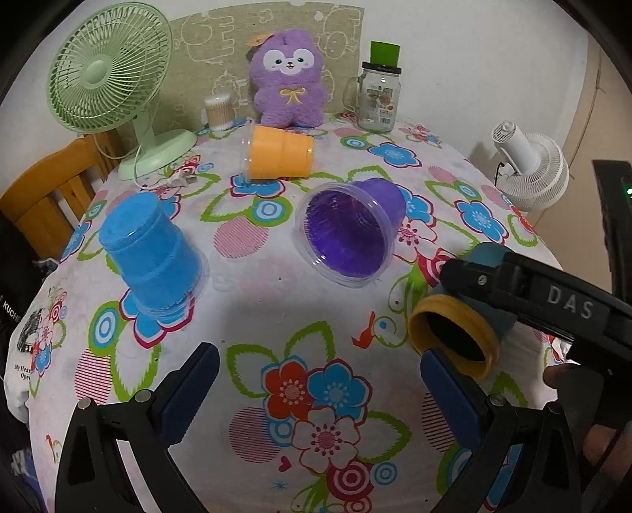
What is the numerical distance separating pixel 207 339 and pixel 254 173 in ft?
0.594

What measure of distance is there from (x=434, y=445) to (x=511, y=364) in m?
0.099

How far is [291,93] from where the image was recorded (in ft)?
1.096

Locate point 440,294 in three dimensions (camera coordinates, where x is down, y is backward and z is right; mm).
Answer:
(11, -133, 74)

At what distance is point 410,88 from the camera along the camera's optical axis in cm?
43.7

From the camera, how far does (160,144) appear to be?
1.088 ft

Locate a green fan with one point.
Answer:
[107, 75]

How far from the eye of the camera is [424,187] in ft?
0.935

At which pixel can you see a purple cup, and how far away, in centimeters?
[352,229], 21.1 centimeters

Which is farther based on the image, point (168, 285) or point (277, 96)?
point (277, 96)

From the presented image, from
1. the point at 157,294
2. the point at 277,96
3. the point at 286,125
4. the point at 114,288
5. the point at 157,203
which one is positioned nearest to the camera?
the point at 157,203

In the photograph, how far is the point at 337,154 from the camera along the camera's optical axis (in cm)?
32.3

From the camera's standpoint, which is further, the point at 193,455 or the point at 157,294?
the point at 157,294

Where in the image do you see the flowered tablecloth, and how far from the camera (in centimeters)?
(316, 395), 14.1 centimeters

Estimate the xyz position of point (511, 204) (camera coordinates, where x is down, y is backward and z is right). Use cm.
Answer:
(-11.7, -29.2, 31.6)

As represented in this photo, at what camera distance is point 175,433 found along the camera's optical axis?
2.35 inches

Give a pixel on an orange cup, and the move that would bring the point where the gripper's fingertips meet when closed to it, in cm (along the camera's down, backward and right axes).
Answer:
(277,158), offset (-16.0, -10.6, -4.4)

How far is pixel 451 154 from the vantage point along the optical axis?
1.225ft

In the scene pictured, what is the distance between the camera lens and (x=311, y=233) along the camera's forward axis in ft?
0.640

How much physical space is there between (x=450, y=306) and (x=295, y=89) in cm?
41.5

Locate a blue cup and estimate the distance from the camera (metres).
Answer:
(150, 257), 0.132 metres

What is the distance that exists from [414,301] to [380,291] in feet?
0.095
